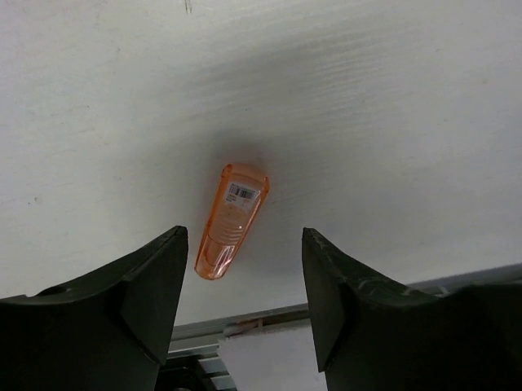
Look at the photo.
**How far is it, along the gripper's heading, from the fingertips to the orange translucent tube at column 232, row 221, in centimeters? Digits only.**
2.4

